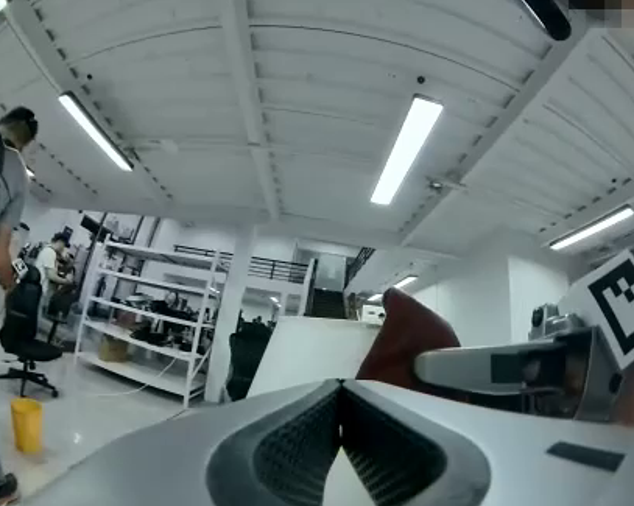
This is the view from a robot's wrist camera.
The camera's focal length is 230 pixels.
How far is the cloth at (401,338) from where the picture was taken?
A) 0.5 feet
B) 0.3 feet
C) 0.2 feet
A) 0.5 feet
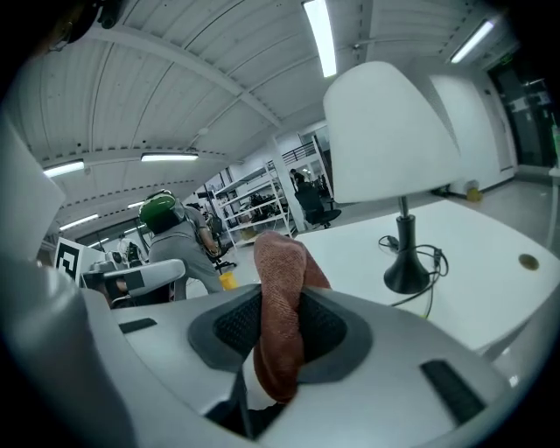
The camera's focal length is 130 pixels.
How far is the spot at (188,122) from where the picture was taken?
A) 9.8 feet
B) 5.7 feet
B) 5.7 feet
